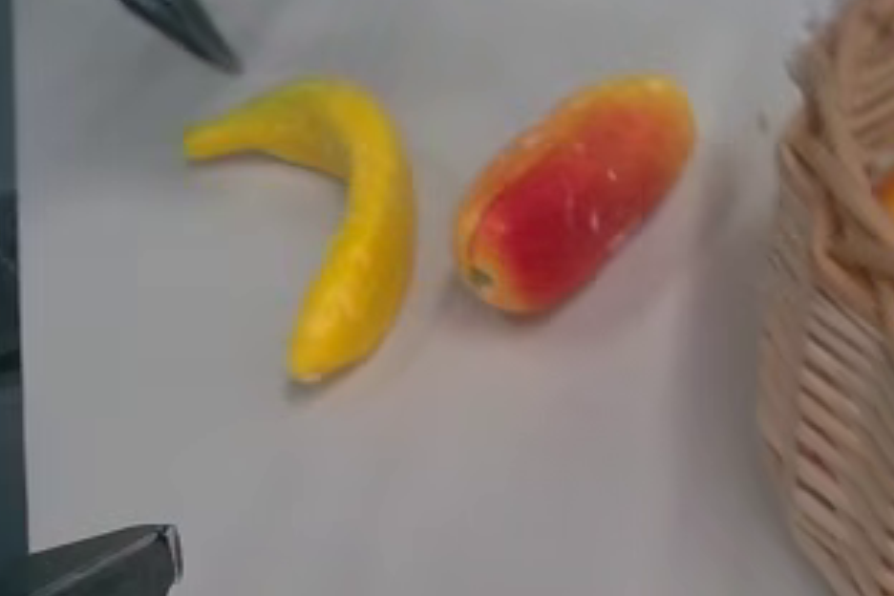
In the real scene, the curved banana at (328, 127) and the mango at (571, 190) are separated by 102 mm, point to point.
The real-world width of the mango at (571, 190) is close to 44 mm.
